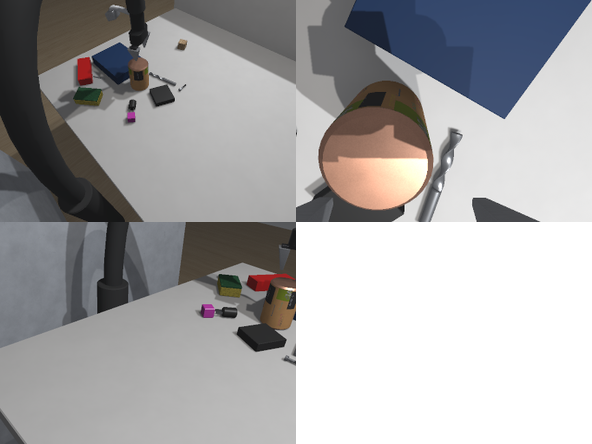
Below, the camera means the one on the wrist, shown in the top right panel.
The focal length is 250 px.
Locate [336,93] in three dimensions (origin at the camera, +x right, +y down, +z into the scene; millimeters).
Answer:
(-109, -17, 240)

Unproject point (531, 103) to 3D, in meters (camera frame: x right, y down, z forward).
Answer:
(0.088, -0.006, 0.273)

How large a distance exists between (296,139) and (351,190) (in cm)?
13.8

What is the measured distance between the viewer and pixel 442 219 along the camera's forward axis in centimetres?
29.9

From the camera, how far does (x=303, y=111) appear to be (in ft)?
0.786

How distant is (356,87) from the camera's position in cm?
24.2

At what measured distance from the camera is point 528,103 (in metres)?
0.273

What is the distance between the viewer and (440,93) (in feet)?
0.841

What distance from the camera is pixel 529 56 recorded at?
216mm

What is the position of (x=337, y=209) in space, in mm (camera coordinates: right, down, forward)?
(-117, 108, 252)

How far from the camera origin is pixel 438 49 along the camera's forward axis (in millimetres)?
204

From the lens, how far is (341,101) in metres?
0.243

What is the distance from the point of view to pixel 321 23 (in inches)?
8.74
